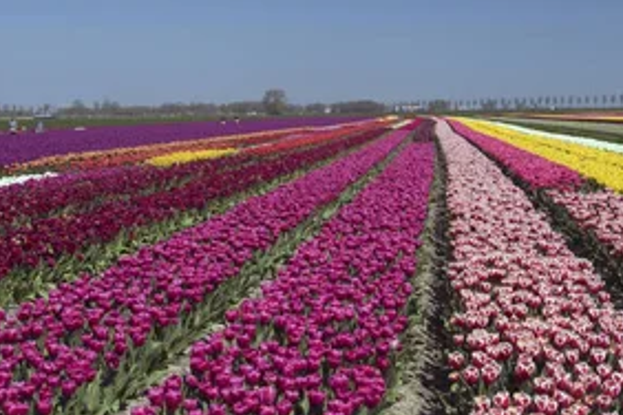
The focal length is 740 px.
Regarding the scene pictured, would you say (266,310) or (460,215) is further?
(460,215)

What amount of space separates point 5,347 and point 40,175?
71.2 ft

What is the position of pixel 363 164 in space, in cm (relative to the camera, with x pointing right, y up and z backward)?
(159, 127, -2178)

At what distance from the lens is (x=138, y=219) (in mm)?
12416

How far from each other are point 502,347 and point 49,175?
22.7 meters

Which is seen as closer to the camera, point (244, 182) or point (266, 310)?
point (266, 310)

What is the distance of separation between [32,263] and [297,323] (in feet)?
15.0

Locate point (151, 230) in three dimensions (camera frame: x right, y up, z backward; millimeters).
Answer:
(-2645, -399, -13077)

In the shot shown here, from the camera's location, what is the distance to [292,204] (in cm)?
1269

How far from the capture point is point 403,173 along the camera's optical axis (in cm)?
1827

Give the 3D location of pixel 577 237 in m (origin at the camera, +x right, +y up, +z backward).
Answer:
(4.71, -0.53, -12.47)

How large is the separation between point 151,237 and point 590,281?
7.89 m

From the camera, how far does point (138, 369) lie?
6.32 meters

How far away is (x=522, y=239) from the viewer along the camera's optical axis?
990 centimetres

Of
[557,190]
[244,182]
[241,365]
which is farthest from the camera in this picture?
[244,182]

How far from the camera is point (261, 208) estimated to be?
12.4 meters

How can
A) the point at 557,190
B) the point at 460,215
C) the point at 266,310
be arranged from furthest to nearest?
the point at 557,190 > the point at 460,215 > the point at 266,310

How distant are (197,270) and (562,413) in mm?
4568

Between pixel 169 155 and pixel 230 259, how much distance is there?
2265 cm

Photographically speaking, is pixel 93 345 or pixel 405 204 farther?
pixel 405 204

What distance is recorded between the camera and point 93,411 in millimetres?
5627

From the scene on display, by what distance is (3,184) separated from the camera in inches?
894

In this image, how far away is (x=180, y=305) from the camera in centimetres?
730
